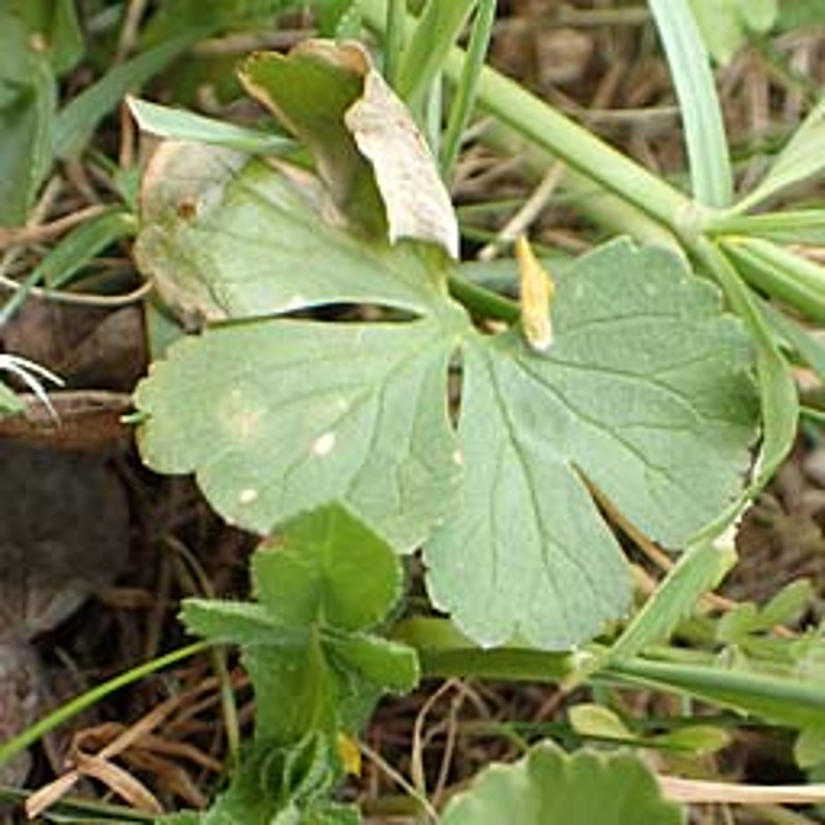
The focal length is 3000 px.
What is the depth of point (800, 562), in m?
0.351
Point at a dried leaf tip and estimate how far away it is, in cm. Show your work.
Pixel: (533, 298)
Edges: (523, 236), (543, 349)
Span in pixels = √((543 - 523)² + (349 - 236)²) = 115 px
True span ≈ 1.1 cm
Distance from the camera = focal length · true span / span in pixels = 3000 · 1.1 / 115 = 28.7 cm
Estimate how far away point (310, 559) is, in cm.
26.5
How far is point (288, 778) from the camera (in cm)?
27.5
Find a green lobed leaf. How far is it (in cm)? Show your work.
Pixel: (591, 443)
Edges: (478, 639), (691, 275)
Span in pixels = √((691 - 478)² + (639 - 275)²) = 422 px
True span ≈ 4.0 cm
Distance from the camera = focal length · true span / span in pixels = 3000 · 4.0 / 422 = 28.4 cm
